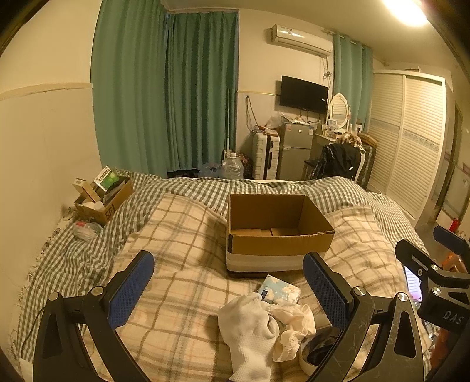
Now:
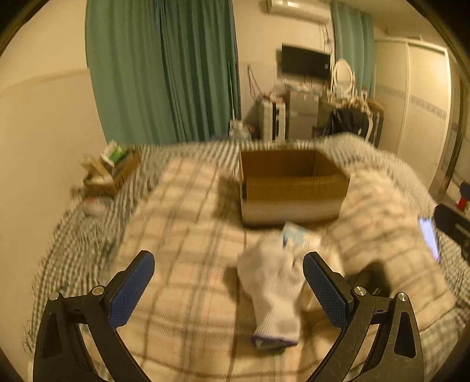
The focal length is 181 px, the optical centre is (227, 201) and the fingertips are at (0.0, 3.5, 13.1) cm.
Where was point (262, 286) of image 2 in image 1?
[239, 341]
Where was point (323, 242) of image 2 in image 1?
[302, 294]
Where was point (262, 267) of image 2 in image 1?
[239, 325]
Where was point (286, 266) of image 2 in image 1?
[262, 324]
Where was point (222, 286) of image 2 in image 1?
[203, 333]
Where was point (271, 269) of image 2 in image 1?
[248, 327]
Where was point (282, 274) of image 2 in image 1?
[257, 332]
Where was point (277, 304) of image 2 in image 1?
[251, 356]
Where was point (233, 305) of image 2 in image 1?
[212, 351]
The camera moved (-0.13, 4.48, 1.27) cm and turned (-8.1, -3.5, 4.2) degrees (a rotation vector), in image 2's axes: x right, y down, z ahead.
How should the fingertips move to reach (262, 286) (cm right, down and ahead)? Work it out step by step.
Match in image 1: (239, 341)
Lens distortion: too large to triangulate
Estimated depth ≈ 16.2 cm
Right of the camera ≈ 3.4 cm
Down from the camera ≈ 8.4 cm
Offset = (right, down, depth) − fingertips = (3.4, 8.4, 16.2) − (0.0, 3.5, 13.1) = (3.4, 4.9, 3.1) cm
Is that point where the fingertips would close? no
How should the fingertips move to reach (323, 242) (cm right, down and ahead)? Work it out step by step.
Match in image 1: (302, 294)
Lens distortion: too large to triangulate
Estimated depth ≈ 29.2 cm
Right of the camera ≈ 17.5 cm
Down from the camera ≈ 7.6 cm
Offset = (right, down, depth) − fingertips = (17.5, 7.6, 29.2) − (0.0, 3.5, 13.1) = (17.5, 4.1, 16.1) cm
Is that point where the fingertips would close? no
